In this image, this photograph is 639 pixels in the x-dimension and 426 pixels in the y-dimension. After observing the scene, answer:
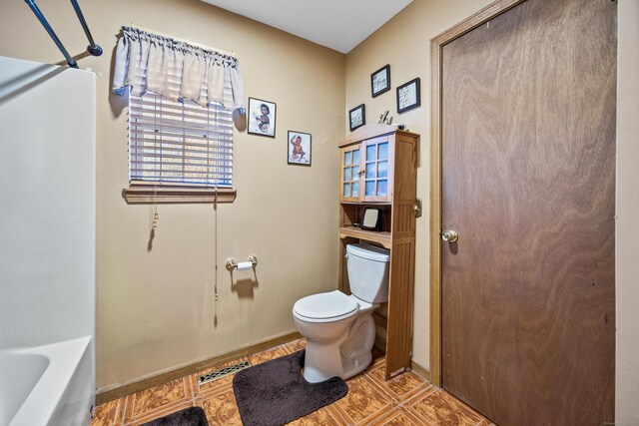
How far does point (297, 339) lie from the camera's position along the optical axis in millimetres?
2068

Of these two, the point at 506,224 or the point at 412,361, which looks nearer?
the point at 506,224

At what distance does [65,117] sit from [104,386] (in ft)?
4.80

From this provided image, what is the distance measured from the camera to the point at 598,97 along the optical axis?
983 millimetres

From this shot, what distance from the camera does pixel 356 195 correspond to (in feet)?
6.23

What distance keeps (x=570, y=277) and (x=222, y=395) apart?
1.84 m

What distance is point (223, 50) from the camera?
1.72 m

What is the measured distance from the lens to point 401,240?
5.29 feet

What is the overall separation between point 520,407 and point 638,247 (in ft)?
2.94

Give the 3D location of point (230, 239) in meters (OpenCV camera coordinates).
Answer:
(-0.62, 0.19, 1.77)

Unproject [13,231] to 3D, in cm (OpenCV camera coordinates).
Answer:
(-137, 9, 115)

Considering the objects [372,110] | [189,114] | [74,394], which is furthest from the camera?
[372,110]

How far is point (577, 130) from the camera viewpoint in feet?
3.39

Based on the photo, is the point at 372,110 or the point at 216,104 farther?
the point at 372,110

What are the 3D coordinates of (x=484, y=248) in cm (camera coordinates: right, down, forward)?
(86, 19, 134)

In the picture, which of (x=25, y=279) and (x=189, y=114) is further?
(x=189, y=114)

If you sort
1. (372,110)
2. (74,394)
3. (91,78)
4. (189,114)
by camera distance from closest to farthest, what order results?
1. (74,394)
2. (91,78)
3. (189,114)
4. (372,110)

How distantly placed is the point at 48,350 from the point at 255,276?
3.46 feet

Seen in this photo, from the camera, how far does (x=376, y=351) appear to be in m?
1.95

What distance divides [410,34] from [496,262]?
1.50 m

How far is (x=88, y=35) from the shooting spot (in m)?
1.23

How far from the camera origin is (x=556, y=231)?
3.60ft

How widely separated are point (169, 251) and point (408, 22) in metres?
2.13
